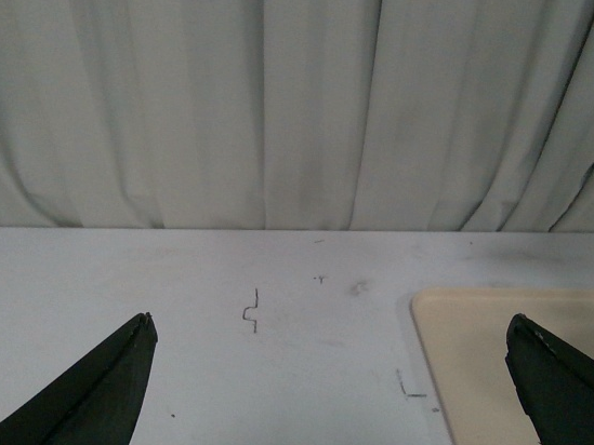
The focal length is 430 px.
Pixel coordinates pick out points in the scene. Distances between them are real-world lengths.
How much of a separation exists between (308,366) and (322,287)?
120mm

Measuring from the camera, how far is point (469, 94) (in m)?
0.505

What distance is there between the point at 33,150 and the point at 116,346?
551 millimetres

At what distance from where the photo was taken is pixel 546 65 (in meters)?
0.482

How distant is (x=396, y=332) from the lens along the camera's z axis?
1.488ft

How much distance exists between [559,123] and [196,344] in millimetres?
491

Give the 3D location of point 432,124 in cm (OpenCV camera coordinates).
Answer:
(16.0, -11.6, 51.8)

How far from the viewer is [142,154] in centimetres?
54.1

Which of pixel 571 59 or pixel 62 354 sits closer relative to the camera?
pixel 62 354

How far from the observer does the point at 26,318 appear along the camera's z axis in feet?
1.507

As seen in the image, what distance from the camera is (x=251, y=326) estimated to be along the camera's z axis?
1.494 ft

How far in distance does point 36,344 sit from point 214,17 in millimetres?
383

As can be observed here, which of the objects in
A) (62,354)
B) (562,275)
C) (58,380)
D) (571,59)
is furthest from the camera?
(562,275)

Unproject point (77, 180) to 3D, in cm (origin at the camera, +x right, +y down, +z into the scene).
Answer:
(-28.9, -5.5, 55.7)

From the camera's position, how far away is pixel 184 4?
43.5 centimetres

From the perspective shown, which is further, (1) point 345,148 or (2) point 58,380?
(1) point 345,148

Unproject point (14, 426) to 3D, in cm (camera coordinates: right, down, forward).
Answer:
(-4.3, 3.1, 6.4)

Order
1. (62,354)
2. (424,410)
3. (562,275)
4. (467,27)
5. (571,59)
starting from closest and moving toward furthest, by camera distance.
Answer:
(424,410), (62,354), (467,27), (571,59), (562,275)

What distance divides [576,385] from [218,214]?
21.63 inches

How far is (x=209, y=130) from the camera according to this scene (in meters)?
0.517

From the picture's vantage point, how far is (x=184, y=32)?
1.476 ft

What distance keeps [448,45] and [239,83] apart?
230mm

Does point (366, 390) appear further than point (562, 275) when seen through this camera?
No
